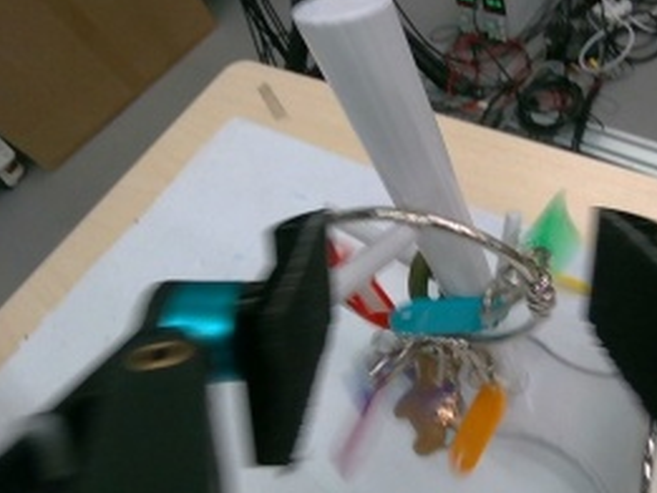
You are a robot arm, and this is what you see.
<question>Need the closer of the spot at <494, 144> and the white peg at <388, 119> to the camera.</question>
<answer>Comparing the spot at <494, 144> with the white peg at <388, 119>, the nearer to the camera is the white peg at <388, 119>.</answer>
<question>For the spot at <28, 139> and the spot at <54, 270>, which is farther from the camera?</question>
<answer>Of the two, the spot at <28, 139> and the spot at <54, 270>, the farther is the spot at <28, 139>.</answer>
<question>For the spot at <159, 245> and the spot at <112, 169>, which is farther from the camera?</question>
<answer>Between the spot at <159, 245> and the spot at <112, 169>, the more distant from the lens is the spot at <112, 169>.</answer>
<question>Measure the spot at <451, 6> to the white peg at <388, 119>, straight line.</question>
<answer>The estimated distance from the white peg at <388, 119> to the spot at <451, 6> is 162.6 cm.</answer>
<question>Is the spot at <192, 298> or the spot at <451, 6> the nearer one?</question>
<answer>In the comparison between the spot at <192, 298> and the spot at <451, 6>, the closer to the camera is the spot at <192, 298>.</answer>
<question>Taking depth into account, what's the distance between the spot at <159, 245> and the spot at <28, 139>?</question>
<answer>Going straight from the spot at <159, 245> to the spot at <28, 139> covers 143.6 cm.</answer>
